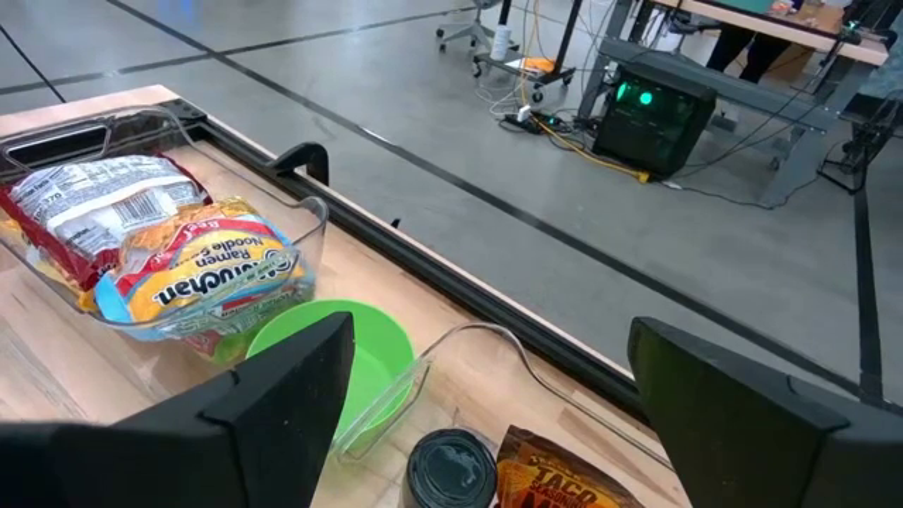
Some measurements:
How far into the scene is the taco packet located at (558,481), counting from the camera? Report lengths in cm. Roughly is fine.
25
Figure out whether the taco packet located at (558,481) lies left or right of the hand.
right
Where is the taco packet located at (558,481) vertically relative to where my hand is pointing, in the wrist camera image? Report lengths in cm. Roughly is fine.
15 down
